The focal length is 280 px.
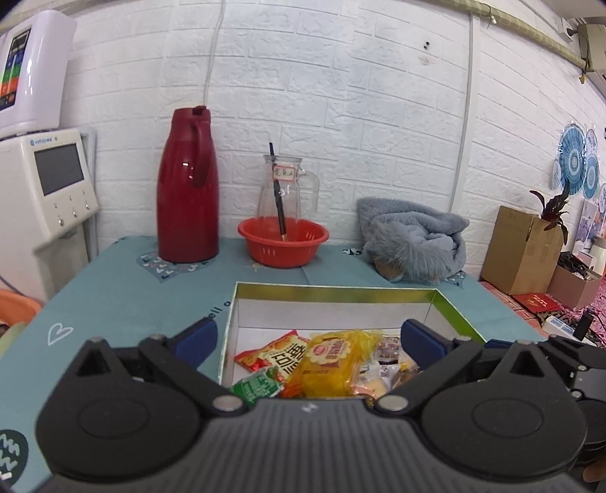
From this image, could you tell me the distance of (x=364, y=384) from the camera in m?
0.23

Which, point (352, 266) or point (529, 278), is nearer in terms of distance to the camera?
point (352, 266)

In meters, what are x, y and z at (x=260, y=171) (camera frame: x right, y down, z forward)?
(-0.117, -0.181, 0.614)

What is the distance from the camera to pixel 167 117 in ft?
1.72

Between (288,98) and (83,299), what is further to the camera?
(288,98)

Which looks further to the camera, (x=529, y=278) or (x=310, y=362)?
(x=529, y=278)

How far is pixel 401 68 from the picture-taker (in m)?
0.56

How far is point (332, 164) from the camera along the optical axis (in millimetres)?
635

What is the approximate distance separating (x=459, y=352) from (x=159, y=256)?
56.8 cm

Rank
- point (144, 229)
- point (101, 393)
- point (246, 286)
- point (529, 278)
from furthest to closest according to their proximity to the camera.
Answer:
point (529, 278), point (144, 229), point (246, 286), point (101, 393)

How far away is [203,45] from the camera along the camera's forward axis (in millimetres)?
473

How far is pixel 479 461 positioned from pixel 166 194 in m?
0.55

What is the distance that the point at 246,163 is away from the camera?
0.60 m

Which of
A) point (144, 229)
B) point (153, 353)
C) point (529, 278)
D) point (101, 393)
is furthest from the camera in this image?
point (529, 278)

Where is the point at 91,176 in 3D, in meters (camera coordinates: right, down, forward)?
(-0.539, -0.185, 0.512)

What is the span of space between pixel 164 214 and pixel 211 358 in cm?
31.8

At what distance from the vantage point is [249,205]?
2.094ft

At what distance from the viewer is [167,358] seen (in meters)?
0.08

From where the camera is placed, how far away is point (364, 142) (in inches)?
24.63

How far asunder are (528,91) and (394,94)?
1.787ft

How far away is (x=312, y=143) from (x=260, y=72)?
0.21m

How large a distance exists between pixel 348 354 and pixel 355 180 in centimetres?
51.9

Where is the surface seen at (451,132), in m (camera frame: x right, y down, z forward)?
(0.374, -0.321, 0.645)
